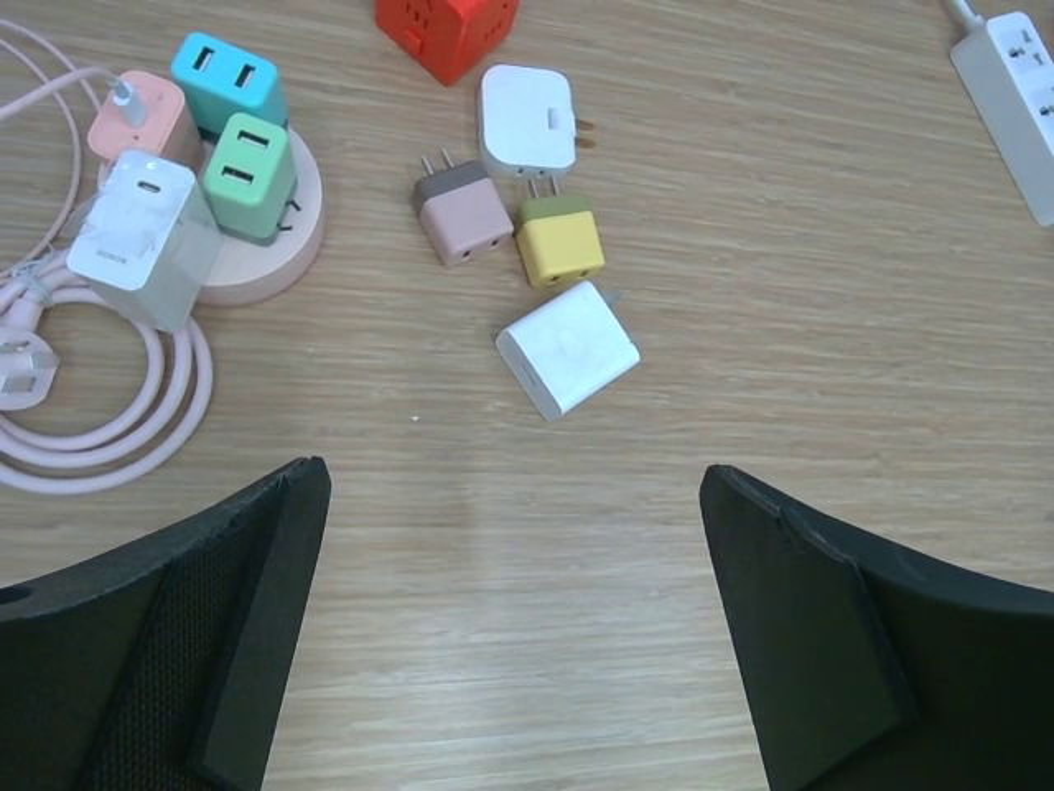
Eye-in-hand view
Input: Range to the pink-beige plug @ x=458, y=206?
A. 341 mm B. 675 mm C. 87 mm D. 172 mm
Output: A.
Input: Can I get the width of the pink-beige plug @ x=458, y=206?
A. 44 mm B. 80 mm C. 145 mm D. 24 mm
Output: A.
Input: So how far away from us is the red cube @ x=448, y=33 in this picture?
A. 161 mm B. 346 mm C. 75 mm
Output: B.
